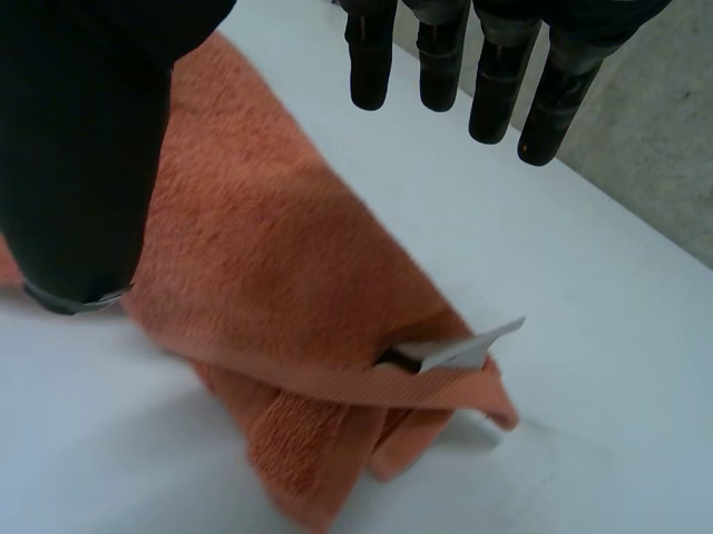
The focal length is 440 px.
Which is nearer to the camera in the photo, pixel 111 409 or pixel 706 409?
pixel 111 409

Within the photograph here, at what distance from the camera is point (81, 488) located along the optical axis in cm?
14.8

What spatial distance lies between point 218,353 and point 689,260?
62.1 cm

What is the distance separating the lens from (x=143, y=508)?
0.485 feet

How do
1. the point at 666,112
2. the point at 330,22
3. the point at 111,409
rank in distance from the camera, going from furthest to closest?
1. the point at 330,22
2. the point at 666,112
3. the point at 111,409

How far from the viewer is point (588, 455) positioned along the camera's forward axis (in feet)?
0.792

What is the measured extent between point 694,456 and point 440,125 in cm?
42.6

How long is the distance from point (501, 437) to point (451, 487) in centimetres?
4.7

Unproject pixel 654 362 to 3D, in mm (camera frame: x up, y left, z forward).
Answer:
(-77, -235, 338)

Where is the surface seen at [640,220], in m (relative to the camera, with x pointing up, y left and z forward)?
(0.060, -0.403, 0.610)

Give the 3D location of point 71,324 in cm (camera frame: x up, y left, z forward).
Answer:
(-2.7, 12.3, 19.1)

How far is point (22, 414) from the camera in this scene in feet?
0.521

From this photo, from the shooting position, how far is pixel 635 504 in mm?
229

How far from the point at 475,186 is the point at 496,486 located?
0.316m

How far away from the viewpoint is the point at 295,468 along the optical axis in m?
0.167

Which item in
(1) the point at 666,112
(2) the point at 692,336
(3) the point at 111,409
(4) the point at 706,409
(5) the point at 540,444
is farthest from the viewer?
(1) the point at 666,112

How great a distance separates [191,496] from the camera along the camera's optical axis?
0.155 m

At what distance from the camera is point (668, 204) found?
23.23 inches

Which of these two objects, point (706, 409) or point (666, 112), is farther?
point (666, 112)

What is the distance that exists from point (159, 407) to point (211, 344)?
1.26 inches

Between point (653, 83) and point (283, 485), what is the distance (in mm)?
673

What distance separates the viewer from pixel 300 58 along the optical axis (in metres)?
0.545
